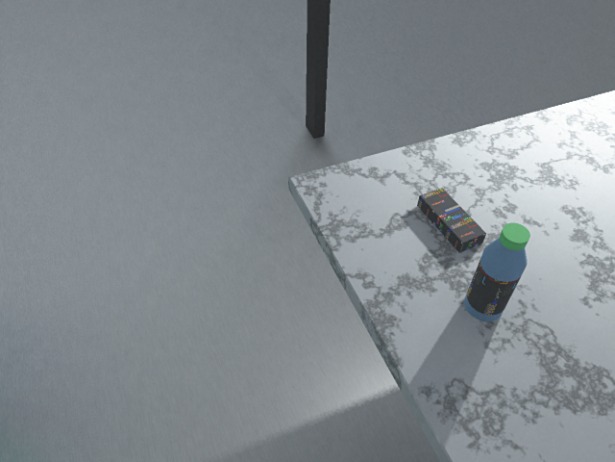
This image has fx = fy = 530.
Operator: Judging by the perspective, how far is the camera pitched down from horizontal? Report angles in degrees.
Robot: 48
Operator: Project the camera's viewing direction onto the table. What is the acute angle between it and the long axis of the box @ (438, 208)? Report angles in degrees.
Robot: 28
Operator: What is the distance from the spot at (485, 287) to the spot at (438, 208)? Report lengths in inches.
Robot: 7.0
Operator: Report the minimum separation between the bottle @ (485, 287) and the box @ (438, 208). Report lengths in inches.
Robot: 2.5
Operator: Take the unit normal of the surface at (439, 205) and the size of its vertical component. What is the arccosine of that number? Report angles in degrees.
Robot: 0
